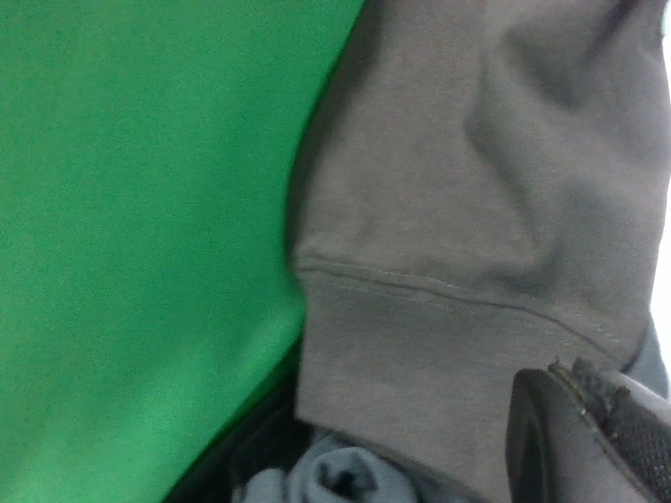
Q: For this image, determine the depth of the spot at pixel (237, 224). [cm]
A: It's roughly 18 cm from the lens.
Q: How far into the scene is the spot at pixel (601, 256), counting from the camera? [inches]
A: Roughly 7 in from the viewpoint.
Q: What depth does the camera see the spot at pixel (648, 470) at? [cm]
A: Its depth is about 9 cm.
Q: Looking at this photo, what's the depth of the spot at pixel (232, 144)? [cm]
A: I'd say 18 cm.
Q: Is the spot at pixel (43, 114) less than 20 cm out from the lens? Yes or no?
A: yes
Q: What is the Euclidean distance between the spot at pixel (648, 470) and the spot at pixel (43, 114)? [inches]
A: 5 in or so.
